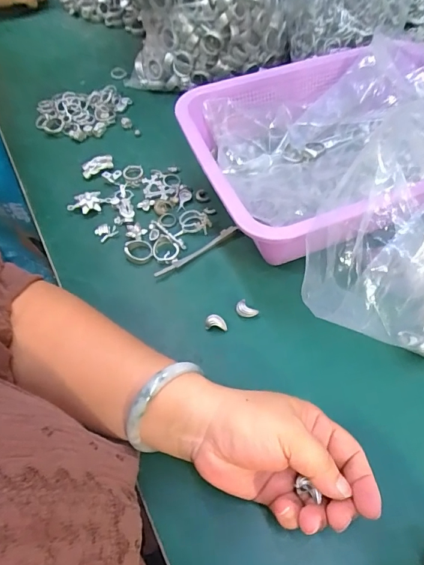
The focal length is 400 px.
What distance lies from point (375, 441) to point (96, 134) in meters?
0.466

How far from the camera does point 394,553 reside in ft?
0.808

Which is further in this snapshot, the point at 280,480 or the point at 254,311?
the point at 254,311

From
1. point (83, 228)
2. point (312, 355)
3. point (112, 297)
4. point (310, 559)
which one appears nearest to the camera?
point (310, 559)

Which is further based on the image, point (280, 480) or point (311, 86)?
point (311, 86)

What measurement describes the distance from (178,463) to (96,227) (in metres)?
0.260

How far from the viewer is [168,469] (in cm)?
28.7

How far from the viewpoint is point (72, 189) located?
1.530 feet

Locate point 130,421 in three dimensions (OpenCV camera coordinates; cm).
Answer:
(-5.2, 8.9, 25.7)

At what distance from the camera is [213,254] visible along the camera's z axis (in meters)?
0.406

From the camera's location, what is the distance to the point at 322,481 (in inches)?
8.99

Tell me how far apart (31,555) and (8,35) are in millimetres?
752

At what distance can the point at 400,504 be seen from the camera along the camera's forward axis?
0.265 m

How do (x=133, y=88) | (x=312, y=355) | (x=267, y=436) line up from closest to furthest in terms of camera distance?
(x=267, y=436) < (x=312, y=355) < (x=133, y=88)

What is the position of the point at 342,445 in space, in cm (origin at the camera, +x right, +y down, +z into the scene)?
(8.6, 10.7, 25.0)

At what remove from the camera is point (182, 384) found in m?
0.263

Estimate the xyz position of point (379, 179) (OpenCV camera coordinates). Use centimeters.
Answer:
(12.8, -7.8, 30.1)

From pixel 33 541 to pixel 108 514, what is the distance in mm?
45

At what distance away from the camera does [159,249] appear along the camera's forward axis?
0.410 m

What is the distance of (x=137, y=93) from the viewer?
0.580 meters

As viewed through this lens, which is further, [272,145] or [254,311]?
[272,145]

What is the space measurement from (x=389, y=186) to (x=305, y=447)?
0.207 m

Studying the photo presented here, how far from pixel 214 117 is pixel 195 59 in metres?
0.141
